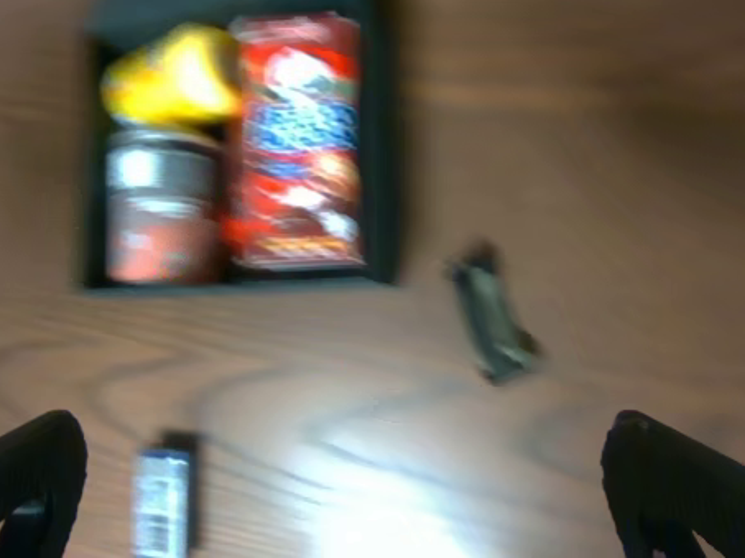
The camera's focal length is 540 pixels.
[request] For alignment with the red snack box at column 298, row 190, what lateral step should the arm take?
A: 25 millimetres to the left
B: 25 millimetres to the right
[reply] A: 25 millimetres to the left
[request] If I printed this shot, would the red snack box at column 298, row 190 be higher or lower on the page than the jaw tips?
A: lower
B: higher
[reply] B: higher
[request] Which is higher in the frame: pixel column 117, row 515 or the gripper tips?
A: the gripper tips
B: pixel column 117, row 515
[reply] A: the gripper tips
